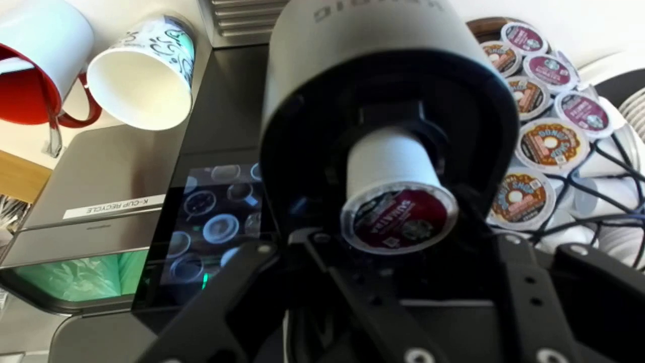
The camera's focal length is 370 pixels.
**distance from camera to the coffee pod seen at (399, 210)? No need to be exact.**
approximately 6 inches

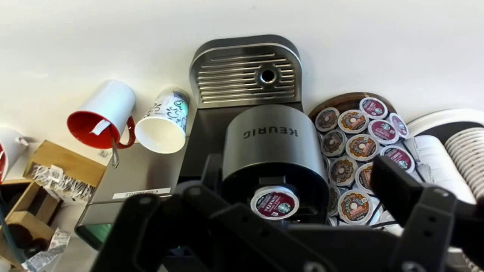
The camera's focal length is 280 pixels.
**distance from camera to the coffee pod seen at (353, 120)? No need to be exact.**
approximately 19 inches

